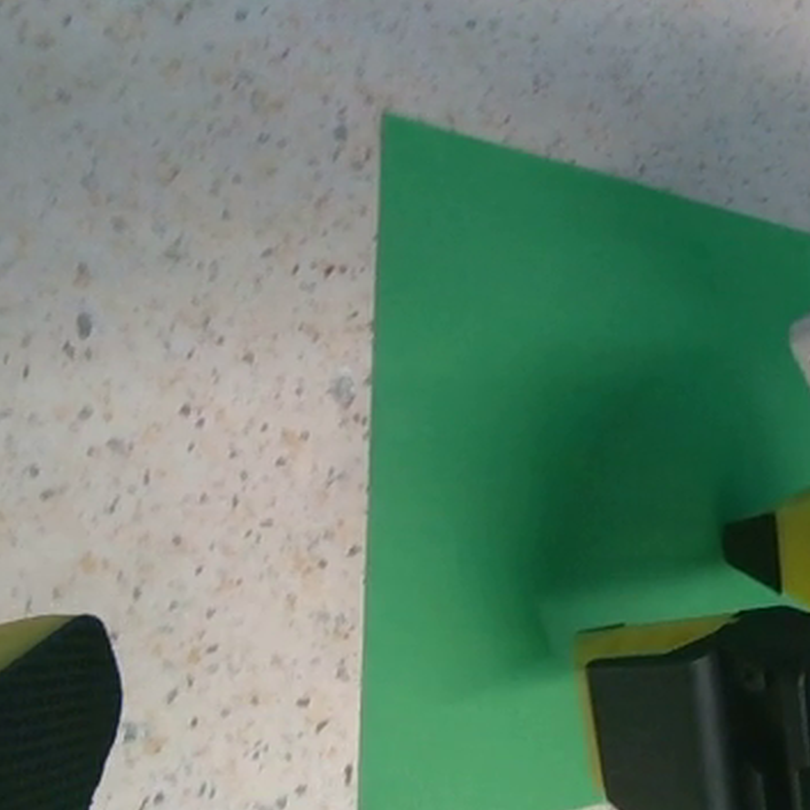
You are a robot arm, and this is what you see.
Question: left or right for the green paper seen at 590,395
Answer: Right

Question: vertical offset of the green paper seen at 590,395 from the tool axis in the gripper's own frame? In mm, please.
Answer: 72 mm down

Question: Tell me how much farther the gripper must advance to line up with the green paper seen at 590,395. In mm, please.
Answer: 176 mm

